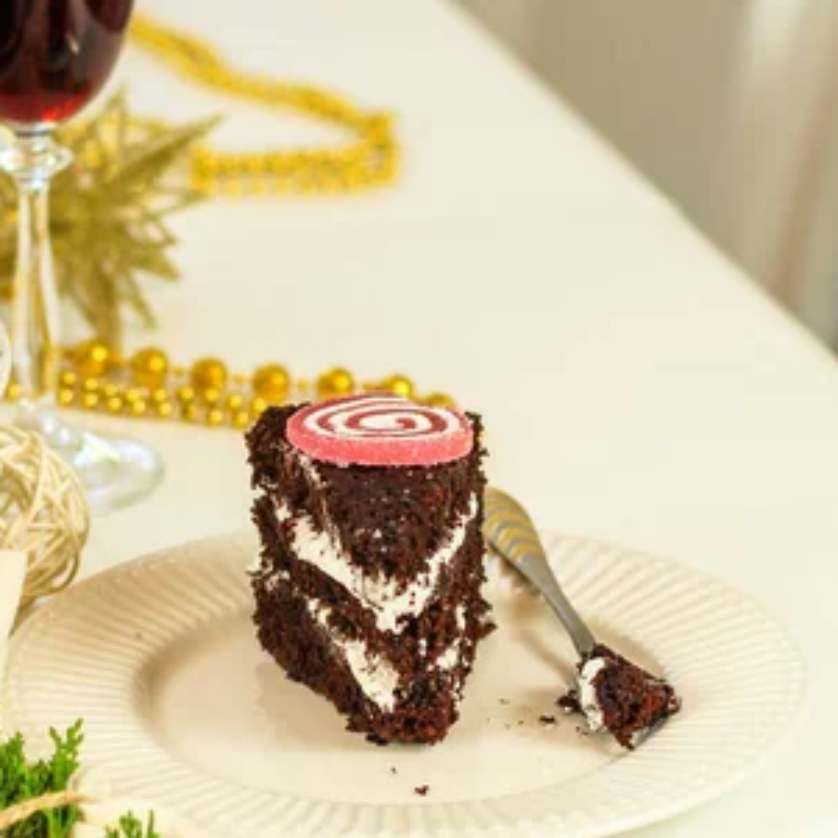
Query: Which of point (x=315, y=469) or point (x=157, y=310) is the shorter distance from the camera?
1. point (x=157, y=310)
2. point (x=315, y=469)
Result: 2. point (x=315, y=469)
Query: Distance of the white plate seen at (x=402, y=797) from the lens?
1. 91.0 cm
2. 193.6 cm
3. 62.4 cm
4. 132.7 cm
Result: 1. 91.0 cm
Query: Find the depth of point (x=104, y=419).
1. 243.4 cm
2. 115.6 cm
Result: 2. 115.6 cm
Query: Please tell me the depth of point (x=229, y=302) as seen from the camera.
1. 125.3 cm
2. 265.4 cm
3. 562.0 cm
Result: 1. 125.3 cm
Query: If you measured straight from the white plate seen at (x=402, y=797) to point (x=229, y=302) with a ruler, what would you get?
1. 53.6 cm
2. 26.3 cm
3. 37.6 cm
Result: 3. 37.6 cm
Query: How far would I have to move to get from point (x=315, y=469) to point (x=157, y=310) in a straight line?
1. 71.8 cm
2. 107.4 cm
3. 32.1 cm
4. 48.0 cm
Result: 3. 32.1 cm
